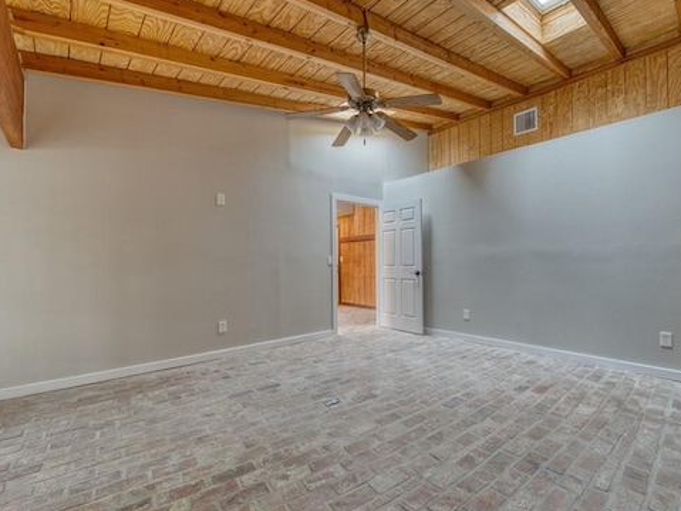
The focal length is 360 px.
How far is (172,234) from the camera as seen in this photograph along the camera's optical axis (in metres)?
4.06

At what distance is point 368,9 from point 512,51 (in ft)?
5.80

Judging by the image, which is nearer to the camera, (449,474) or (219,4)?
(449,474)

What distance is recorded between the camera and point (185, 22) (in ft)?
9.80

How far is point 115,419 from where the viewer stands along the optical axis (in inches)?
109

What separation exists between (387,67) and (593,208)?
8.78 feet

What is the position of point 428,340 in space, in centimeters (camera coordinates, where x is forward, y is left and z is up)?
(477, -123, -117)

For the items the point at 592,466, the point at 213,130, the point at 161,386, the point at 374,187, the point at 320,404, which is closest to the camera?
the point at 592,466

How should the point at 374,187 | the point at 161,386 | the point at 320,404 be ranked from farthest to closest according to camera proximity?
the point at 374,187, the point at 161,386, the point at 320,404

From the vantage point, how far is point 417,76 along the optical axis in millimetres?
4233

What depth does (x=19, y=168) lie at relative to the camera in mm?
3425

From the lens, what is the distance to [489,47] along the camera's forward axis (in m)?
3.67

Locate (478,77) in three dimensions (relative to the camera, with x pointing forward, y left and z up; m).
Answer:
(4.09, -1.63, 2.08)

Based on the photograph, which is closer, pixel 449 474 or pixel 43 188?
pixel 449 474

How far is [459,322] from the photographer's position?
15.6 feet

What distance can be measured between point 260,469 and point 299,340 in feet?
9.23

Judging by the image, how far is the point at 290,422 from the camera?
8.32ft

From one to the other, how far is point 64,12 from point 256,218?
239 centimetres

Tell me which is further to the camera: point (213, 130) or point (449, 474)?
point (213, 130)

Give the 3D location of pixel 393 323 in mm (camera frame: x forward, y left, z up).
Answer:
(5617, -865, -1091)

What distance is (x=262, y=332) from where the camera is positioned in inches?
179

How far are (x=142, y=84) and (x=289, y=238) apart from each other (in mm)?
2247

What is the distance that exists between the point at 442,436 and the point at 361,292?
6.19m
